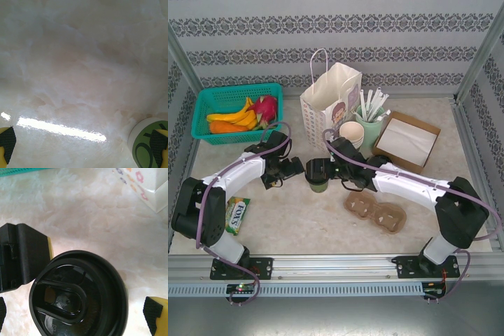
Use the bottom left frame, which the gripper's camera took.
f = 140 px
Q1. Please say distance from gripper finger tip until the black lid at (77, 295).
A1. 0.025 metres

